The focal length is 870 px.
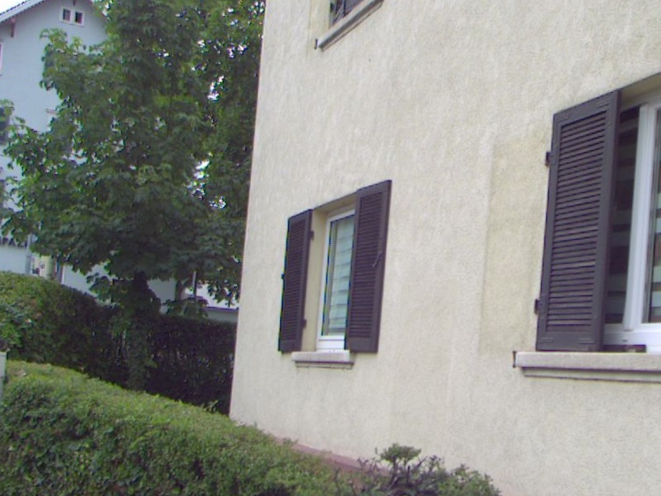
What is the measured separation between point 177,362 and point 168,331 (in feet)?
1.55

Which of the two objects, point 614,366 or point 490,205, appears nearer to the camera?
point 614,366

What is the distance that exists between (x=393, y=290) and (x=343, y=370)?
100 cm

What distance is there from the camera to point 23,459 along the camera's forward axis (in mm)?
5875

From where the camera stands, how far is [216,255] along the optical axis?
1136cm

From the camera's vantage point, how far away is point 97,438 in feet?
17.9

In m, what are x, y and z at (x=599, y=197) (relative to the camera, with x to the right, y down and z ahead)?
(1.41, -0.26, 4.52)

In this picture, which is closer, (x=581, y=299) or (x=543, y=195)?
(x=581, y=299)

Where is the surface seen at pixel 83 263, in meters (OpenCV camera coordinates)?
(-3.05, 0.21, 11.44)

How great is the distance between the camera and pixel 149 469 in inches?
189

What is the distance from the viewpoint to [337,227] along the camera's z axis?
28.0ft

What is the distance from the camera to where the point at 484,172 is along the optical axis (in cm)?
566

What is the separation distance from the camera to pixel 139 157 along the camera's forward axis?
38.2 ft

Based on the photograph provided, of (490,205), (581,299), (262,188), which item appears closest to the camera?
(581,299)

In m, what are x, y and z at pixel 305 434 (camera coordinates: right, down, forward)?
(-0.23, 1.64, 7.97)

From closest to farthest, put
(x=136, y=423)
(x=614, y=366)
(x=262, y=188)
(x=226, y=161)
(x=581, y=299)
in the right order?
(x=614, y=366), (x=581, y=299), (x=136, y=423), (x=262, y=188), (x=226, y=161)

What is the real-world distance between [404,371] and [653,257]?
2418mm

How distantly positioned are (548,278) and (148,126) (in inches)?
301

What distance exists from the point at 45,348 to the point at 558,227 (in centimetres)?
698

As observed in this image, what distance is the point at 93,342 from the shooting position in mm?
11850

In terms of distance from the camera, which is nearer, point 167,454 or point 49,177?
point 167,454

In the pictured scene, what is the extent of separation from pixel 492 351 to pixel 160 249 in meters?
8.02

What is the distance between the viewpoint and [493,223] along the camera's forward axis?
544cm
